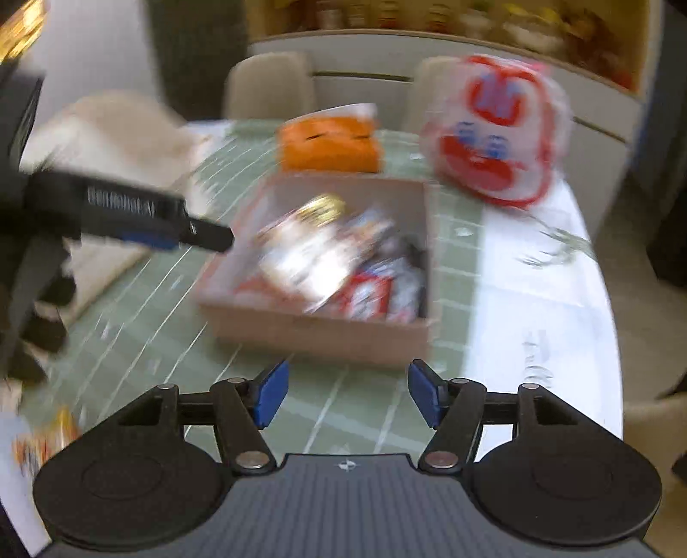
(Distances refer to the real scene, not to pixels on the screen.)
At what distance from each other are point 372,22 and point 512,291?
4.624ft

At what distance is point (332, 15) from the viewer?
1.005 metres

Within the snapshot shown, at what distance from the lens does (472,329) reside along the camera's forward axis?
28.9cm

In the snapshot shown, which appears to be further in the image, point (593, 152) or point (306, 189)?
point (593, 152)

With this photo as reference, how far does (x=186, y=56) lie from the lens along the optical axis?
1.285 metres

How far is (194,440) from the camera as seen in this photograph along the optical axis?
224 millimetres

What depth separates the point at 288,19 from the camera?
1.147 metres

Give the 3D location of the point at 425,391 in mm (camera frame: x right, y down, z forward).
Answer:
(27, 34, 104)

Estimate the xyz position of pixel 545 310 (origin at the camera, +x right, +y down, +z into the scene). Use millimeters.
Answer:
(211, 21, 295)

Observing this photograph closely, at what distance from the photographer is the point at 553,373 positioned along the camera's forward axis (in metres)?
0.247

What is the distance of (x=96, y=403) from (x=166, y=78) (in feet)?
6.701

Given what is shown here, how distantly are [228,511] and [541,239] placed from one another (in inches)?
17.44

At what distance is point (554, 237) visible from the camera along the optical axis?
0.367 meters

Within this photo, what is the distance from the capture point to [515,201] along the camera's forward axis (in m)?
0.386

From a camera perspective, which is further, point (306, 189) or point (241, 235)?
point (306, 189)

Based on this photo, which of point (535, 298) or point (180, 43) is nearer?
point (535, 298)

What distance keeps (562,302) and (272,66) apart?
1343 millimetres
